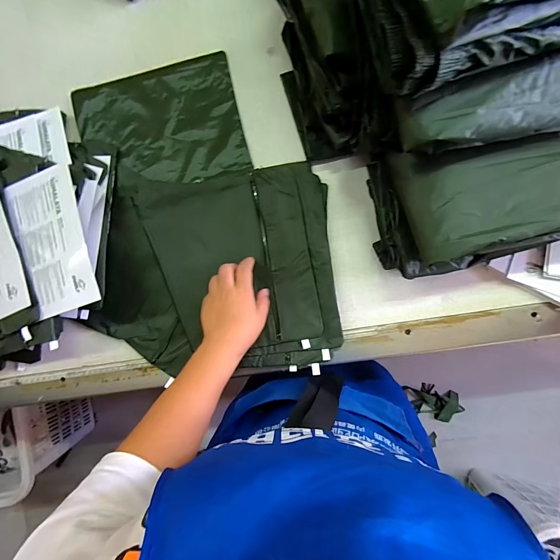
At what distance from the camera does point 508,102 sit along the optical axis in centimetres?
31.5

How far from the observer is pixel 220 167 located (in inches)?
19.61

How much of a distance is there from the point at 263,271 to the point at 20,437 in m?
1.094

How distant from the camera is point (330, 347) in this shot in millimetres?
458

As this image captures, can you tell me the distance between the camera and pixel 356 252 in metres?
0.476

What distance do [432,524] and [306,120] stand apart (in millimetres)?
485

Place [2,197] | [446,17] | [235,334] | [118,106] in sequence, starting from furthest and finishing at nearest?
[118,106]
[2,197]
[235,334]
[446,17]

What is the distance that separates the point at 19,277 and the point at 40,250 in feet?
0.160

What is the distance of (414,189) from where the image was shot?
369mm

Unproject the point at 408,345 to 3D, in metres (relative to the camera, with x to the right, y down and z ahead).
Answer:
(0.193, 0.098, 0.464)

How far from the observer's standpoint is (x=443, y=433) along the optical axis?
130.9 centimetres

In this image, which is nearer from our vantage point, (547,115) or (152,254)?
(547,115)

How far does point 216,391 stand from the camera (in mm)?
376

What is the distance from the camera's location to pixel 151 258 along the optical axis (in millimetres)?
492

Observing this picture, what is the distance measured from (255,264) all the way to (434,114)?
0.948 ft

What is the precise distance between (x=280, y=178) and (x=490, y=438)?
135.9 centimetres

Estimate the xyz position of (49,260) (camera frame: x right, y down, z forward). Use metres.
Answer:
(-0.333, -0.029, 0.445)

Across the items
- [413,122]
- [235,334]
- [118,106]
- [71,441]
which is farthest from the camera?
[71,441]

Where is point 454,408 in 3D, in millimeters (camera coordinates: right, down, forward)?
(721, 529, 1271)

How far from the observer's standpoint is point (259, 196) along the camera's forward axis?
1.551ft

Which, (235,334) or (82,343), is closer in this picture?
(235,334)

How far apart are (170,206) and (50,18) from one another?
392 millimetres

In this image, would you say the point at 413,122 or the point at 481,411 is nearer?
the point at 413,122
